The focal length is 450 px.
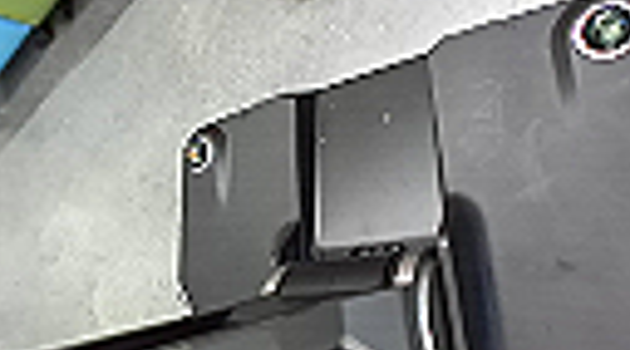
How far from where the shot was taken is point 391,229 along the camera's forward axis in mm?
522

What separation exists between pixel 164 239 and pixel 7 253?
850 millimetres

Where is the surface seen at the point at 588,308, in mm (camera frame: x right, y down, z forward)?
(237, 116, 367)

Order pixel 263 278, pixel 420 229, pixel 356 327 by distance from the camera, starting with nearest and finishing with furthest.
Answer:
pixel 356 327 → pixel 420 229 → pixel 263 278

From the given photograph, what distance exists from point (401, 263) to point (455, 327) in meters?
0.077

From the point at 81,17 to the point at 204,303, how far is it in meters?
1.218

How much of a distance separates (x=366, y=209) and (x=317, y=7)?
21.68 inches

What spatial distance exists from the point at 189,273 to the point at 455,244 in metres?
0.413

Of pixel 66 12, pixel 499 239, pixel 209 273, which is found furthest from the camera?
pixel 66 12

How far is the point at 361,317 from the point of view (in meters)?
0.333

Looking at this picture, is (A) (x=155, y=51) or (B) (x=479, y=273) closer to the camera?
(B) (x=479, y=273)

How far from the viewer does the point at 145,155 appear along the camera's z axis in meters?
1.227

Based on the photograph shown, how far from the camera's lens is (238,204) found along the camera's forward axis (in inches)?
25.14

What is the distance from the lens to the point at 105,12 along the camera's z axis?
1.393 meters

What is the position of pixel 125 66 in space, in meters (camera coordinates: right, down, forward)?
(-0.535, -0.308, 1.312)

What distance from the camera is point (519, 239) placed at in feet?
1.334

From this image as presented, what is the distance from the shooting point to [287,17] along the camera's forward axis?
97.8 cm

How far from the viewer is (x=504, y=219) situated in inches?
16.43

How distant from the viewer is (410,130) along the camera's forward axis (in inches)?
21.44

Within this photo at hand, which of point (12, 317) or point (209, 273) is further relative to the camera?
point (12, 317)

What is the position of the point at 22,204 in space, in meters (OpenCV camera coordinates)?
(-0.995, 0.102, 1.595)

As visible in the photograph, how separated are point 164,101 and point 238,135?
24.26 inches

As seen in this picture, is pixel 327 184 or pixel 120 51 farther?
pixel 120 51
